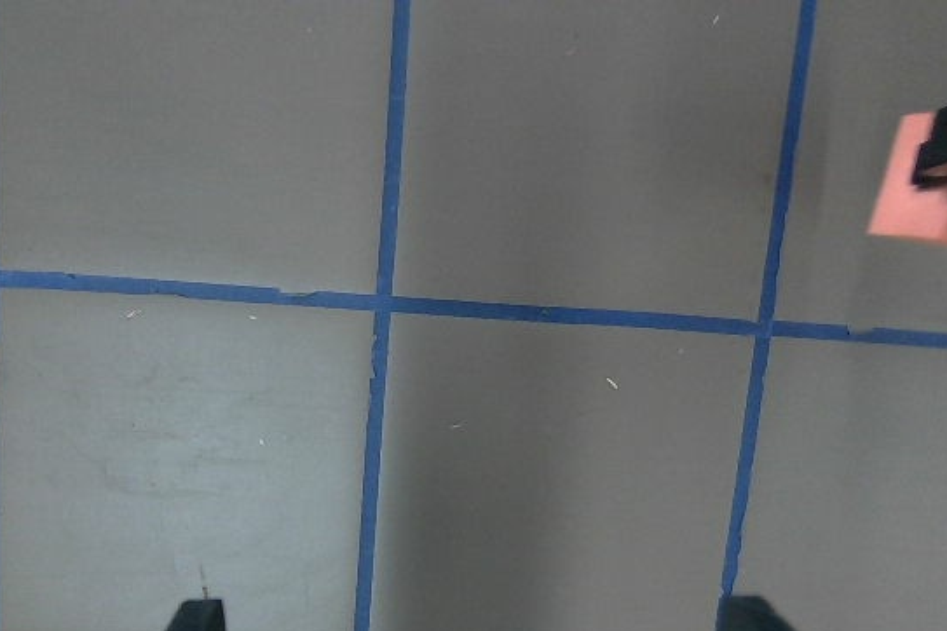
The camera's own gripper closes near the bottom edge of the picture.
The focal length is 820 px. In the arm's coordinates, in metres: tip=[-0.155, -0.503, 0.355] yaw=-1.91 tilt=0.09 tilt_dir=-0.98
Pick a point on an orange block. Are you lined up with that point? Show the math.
Orange block: pixel (914, 213)
Spot straight below the gripper: (413, 402)
Gap right in the picture ≈ 0.221 m
Gap up in the picture ≈ 0.097 m
Picture right, in the arm's axes = (cos(yaw), sin(yaw)) = (cos(-1.91), sin(-1.91)) = (-0.333, -0.943)
Picture up, in the arm's axes = (-sin(yaw), cos(yaw)) = (0.943, -0.333)
Move = gap right * picture right + gap up * picture up = 0.221 * (-0.333, -0.943) + 0.097 * (0.943, -0.333) = (0.018, -0.241) m
Goal = tip + move = (-0.155, -0.503) + (0.018, -0.241) = (-0.137, -0.744) m
Distance to move = sqrt(0.018^2 + (-0.241)^2) = 0.242 m
Lined up (within 0.02 m)? 0.242 >= 0.02, so no
